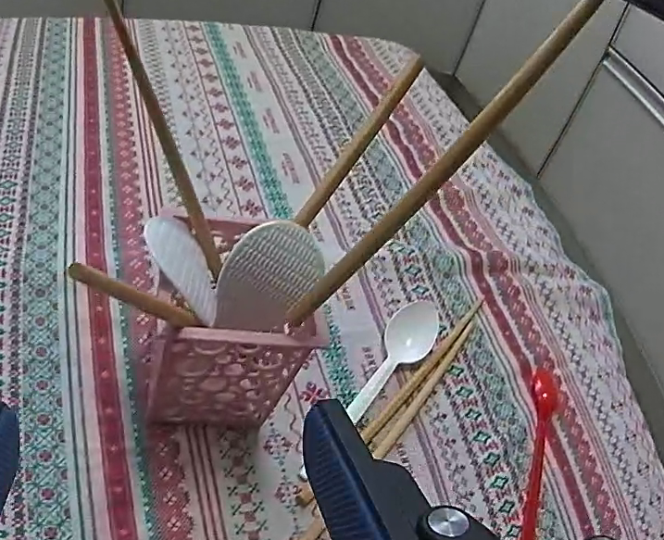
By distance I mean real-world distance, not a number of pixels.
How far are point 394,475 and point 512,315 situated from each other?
40.4cm

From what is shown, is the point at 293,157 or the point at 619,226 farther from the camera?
the point at 619,226

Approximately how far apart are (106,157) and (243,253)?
0.259 meters

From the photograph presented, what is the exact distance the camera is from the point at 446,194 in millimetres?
555

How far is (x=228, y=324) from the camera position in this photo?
25.8cm

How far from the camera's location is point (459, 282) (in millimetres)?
473

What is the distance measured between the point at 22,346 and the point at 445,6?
1.216m

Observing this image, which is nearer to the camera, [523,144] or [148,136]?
[148,136]

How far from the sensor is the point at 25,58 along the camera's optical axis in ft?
1.638

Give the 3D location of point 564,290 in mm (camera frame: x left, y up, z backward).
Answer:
(-224, -19, -512)

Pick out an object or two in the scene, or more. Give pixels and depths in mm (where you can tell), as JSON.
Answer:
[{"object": "white spoon", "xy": [405, 345], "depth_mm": 397}, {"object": "wooden chopstick", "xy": [451, 160]}, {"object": "pink basket", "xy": [229, 373], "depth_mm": 272}, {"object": "red spoon", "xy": [539, 438], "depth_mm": 396}]

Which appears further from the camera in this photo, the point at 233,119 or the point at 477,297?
the point at 233,119

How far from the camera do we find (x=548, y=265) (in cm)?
52.9

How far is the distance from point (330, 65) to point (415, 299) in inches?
13.98

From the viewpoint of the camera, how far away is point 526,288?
1.631 ft

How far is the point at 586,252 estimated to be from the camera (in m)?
1.040

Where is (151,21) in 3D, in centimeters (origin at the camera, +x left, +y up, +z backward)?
(20.4, 30.4, -61.9)

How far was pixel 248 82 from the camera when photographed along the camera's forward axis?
23.08 inches
